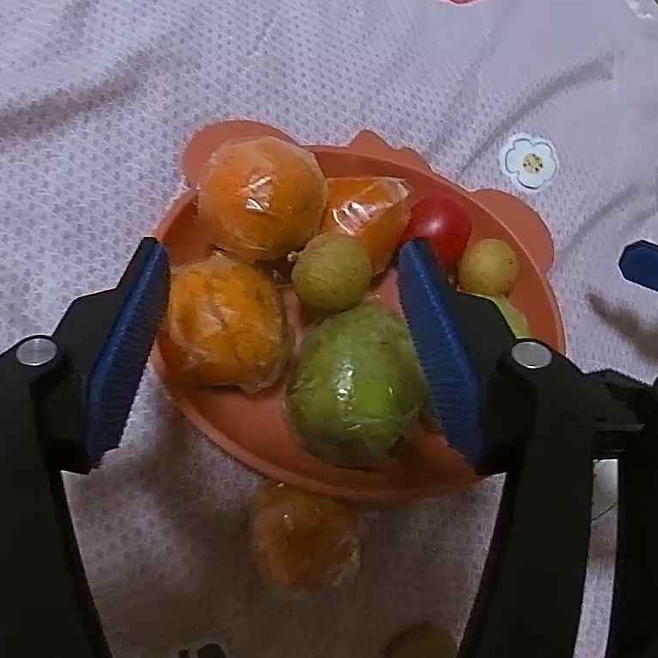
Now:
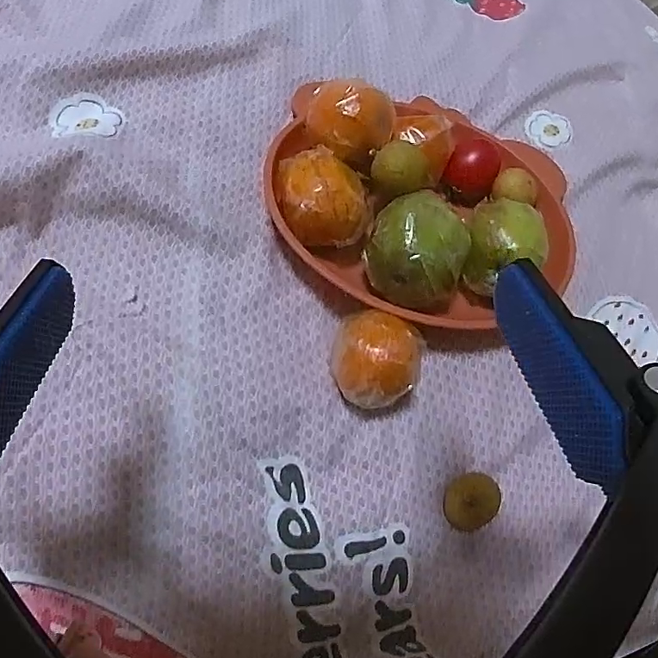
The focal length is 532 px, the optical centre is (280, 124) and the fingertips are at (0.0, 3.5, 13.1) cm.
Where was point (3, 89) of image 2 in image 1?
out of view
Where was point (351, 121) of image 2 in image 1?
[261, 217]
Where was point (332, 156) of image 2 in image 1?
[235, 268]
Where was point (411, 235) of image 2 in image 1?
[347, 396]
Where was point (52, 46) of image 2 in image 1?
out of view
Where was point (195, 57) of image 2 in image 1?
[45, 108]
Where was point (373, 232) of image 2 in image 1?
[296, 373]
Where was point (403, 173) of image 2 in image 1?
[336, 293]
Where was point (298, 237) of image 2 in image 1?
[189, 391]
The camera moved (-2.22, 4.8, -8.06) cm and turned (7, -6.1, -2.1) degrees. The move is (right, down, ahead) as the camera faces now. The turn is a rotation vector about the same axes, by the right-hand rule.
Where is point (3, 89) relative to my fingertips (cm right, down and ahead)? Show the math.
Match in image 1: out of view, so can't triangulate
Estimated depth ≈ 22.5 cm
Right of the camera ≈ -13.0 cm
Down from the camera ≈ -1.7 cm
Offset = (right, down, depth) − fingertips = (-13.0, -1.7, 22.5) − (0.0, 3.5, 13.1) = (-13.0, -5.2, 9.4) cm
Is that point where the fingertips would close? no
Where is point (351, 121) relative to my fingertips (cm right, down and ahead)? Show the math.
Match in image 1: (261, 217)
Lens distortion: small
With the camera's turn undone = (261, 217) rotated by (-7, 6.1, 2.1) degrees = (313, 286)
Parallax in y = 286 − 121 = 165 px
Pixels from centre = 286 − 124 = 162 px
Depth = (focal length × move down − pixels from centre × move ahead) ÷ parallax = (532 × 4.8 − 162 × (-8.06)) ÷ 165 = (2553.6 − (-1305.72)) ÷ 165 = 3859.32 ÷ 165 = 23.4 cm
Right of the camera = (x − centre x) × depth ÷ focal length = (351 − 280) × 23.4 ÷ 532 = 3.1 cm
Down from the camera = (y − centre y) × depth ÷ focal length = (121 − 124) × 23.4 ÷ 532 = -0.1 cm
Offset = (right, down, depth) − fingertips = (3.1, -0.1, 23.4) − (0.0, 3.5, 13.1) = (3.1, -3.6, 10.3) cm
Is that point where the fingertips would close? no
